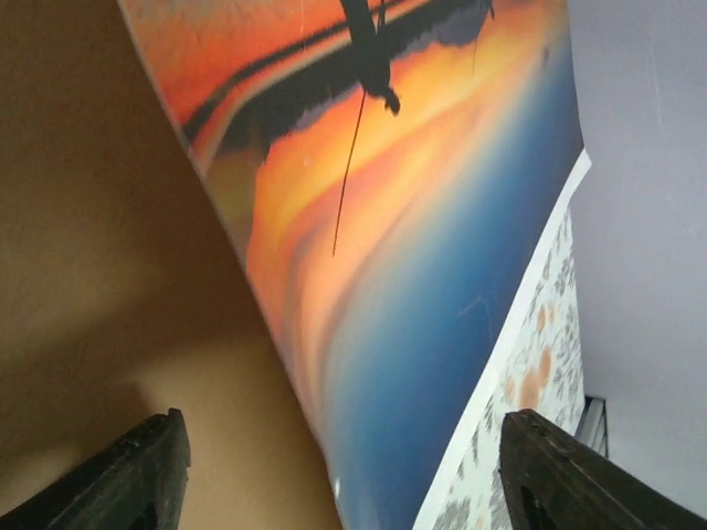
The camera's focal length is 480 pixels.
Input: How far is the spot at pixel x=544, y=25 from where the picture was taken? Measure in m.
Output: 0.324 m
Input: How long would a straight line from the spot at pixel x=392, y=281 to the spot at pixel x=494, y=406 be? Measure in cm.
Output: 13.9 cm
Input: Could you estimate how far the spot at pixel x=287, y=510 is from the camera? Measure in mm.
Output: 132 mm
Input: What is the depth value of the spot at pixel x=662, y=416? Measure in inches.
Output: 19.9 in
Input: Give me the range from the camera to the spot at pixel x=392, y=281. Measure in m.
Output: 0.172 m
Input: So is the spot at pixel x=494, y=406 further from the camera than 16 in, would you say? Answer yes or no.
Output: no
